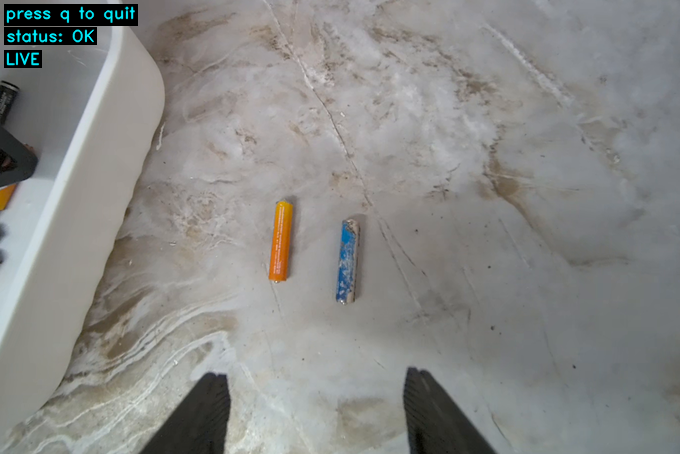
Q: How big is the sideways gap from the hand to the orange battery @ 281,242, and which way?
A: left: 0.022 m
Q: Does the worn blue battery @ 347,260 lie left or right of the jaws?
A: right
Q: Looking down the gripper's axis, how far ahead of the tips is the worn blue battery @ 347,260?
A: around 0.090 m
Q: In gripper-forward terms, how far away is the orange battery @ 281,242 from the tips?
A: around 0.099 m
